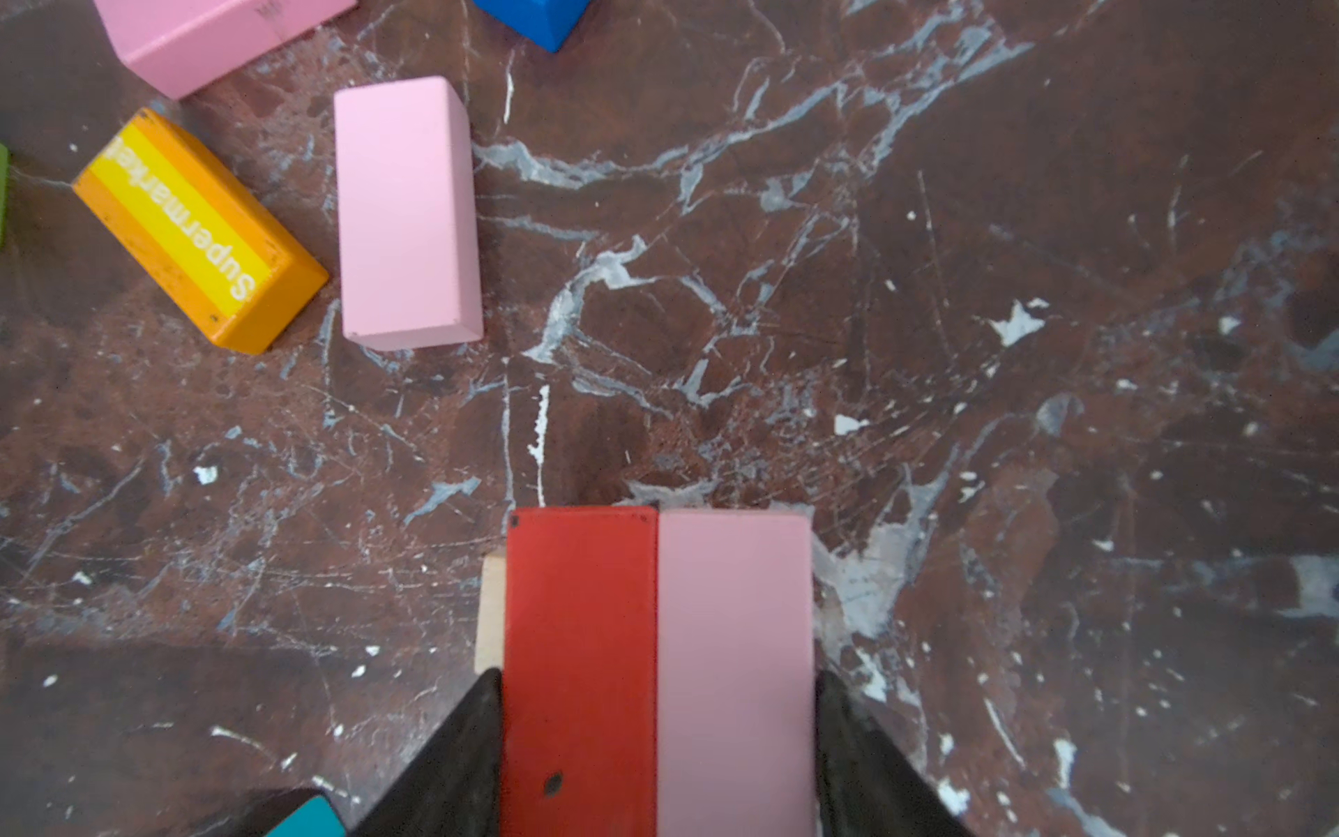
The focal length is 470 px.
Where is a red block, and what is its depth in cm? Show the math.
Pixel: (579, 684)
Edges: (505, 672), (655, 672)
Apparent span = 655 - 505 = 150 px
True span ≈ 2.9 cm
Distance from the camera = focal length * true span / apparent span = 470 * 2.9 / 150 = 9.1 cm
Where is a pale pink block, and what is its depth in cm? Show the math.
Pixel: (736, 565)
Edges: (658, 673), (814, 673)
Apparent span = 814 - 658 = 156 px
True span ≈ 2.9 cm
Distance from the camera = focal length * true span / apparent span = 470 * 2.9 / 156 = 8.7 cm
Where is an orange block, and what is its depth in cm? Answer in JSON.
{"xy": [230, 266], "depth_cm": 11.7}
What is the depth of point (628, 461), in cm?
12.4
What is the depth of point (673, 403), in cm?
12.4
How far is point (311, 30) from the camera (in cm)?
13.7
